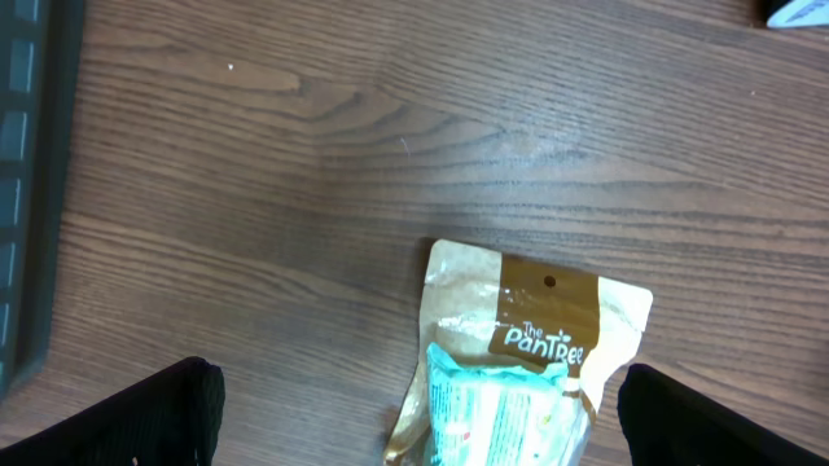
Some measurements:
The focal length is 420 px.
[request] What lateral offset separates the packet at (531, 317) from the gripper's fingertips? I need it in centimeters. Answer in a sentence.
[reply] To line the gripper up with the packet at (531, 317), it needs to move 6.8 centimeters to the right.
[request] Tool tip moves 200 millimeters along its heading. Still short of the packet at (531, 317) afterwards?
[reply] No.
